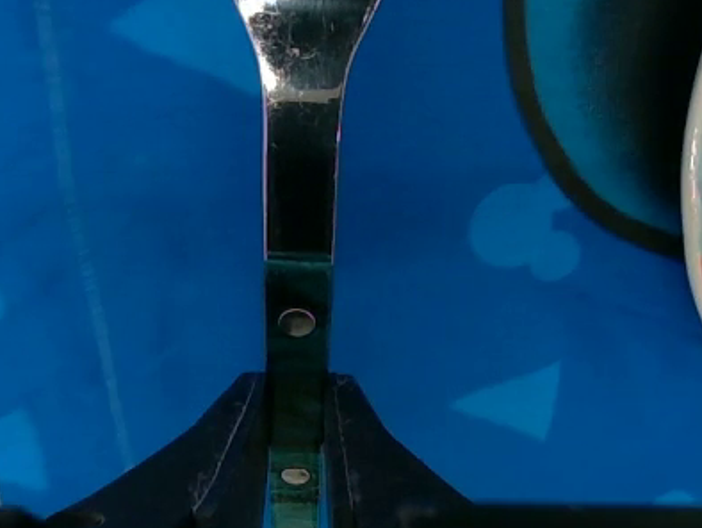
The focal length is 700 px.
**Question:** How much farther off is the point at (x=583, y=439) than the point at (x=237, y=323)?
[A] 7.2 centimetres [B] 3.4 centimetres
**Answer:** B

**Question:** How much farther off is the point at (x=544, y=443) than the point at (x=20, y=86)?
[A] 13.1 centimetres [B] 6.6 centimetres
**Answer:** B

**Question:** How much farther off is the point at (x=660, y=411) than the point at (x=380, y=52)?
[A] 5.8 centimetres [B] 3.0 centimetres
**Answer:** A

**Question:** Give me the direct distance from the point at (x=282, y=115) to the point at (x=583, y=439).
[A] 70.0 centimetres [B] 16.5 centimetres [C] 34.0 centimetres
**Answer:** B

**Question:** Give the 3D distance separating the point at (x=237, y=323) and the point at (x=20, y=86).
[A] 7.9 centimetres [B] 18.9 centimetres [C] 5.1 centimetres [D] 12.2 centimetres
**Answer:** A

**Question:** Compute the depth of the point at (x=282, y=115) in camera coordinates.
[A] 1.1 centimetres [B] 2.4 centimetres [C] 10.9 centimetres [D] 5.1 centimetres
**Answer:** C

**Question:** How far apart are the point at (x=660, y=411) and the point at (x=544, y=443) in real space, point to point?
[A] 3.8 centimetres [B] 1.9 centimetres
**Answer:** A

